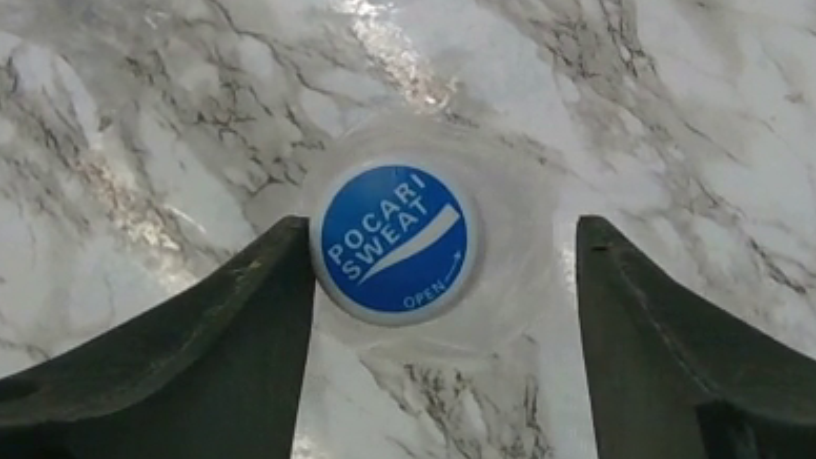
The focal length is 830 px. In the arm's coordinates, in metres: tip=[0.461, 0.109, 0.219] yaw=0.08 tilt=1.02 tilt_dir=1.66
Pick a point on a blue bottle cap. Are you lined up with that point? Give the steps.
Blue bottle cap: at (394, 228)
Spot straight below the gripper: (443, 237)
Error right in the picture ≈ -0.007 m
Error up in the picture ≈ 0.002 m
Picture right, in the arm's axes = (cos(yaw), sin(yaw)) = (cos(0.08), sin(0.08)) = (0.997, 0.080)
Picture up, in the arm's axes = (-sin(yaw), cos(yaw)) = (-0.080, 0.997)
Move = error right · picture right + error up · picture up = -0.007 · (0.997, 0.080) + 0.002 · (-0.080, 0.997) = (-0.007, 0.001) m
New position = tip + move = (0.461, 0.109) + (-0.007, 0.001) = (0.454, 0.110) m
Length of the move = √((-0.007)² + 0.001²) = 0.007 m
Lined up (within 0.02 m)? 0.007 < 0.02, so yes
